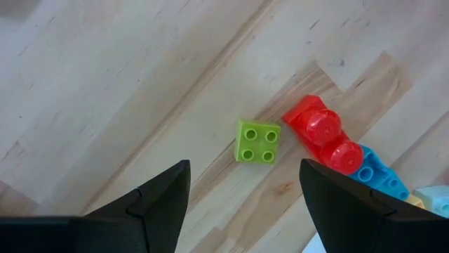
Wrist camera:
From the camera's viewpoint, would 'go right of the blue brick located at (376, 175)' be a good hint for finding the small green brick located at (257, 143)? no
If you slide a sheet of paper down over the printed photo from its top edge, which of the blue brick located at (376, 175) or the red brick located at (323, 133) gets hidden first? the red brick
If a cover slid in from the right edge of the image, would the blue brick located at (376, 175) be hidden after or before the small green brick located at (257, 143)? before
If the gripper shifted slightly left, as seen from its camera, would its distance to the red brick located at (323, 133) become smaller or larger? larger
